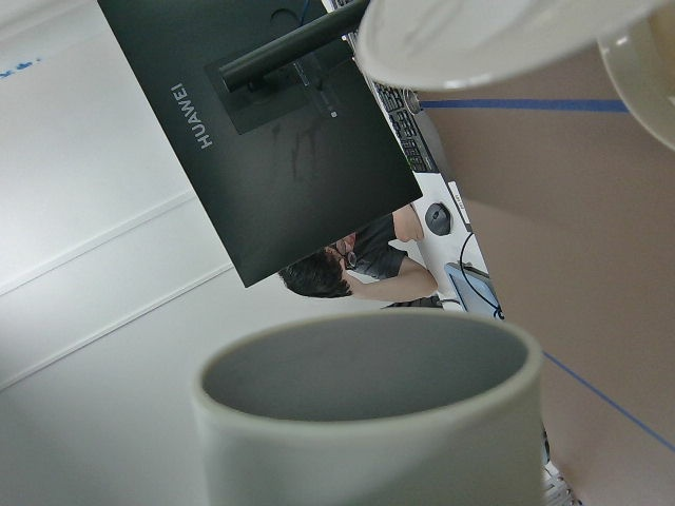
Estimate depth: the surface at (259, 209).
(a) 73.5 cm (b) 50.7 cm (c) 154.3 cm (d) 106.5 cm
(a) 73.5 cm

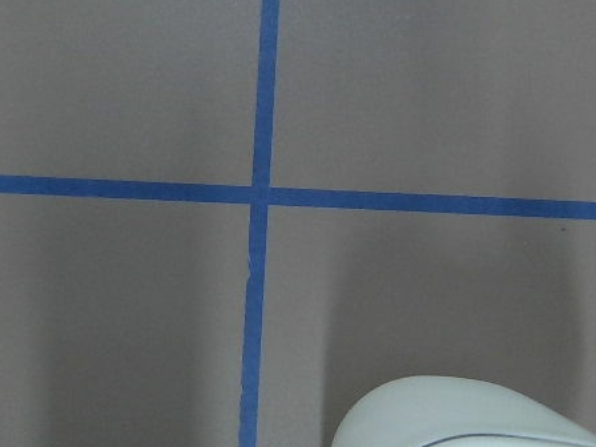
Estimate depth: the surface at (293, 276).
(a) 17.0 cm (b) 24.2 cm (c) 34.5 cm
(c) 34.5 cm

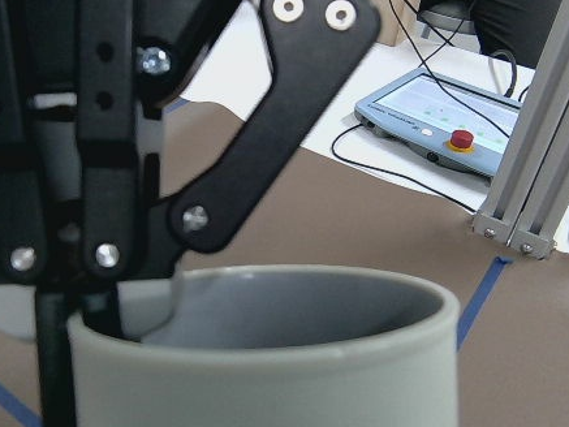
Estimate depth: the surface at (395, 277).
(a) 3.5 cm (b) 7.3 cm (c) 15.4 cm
(c) 15.4 cm

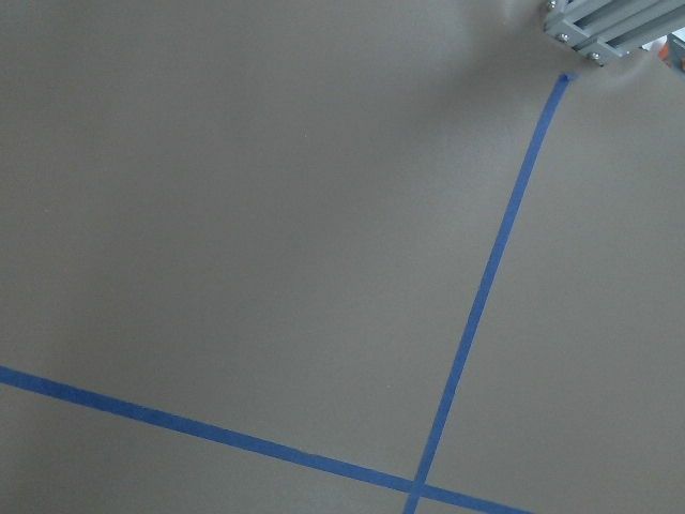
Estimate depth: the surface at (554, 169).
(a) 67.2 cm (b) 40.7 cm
(b) 40.7 cm

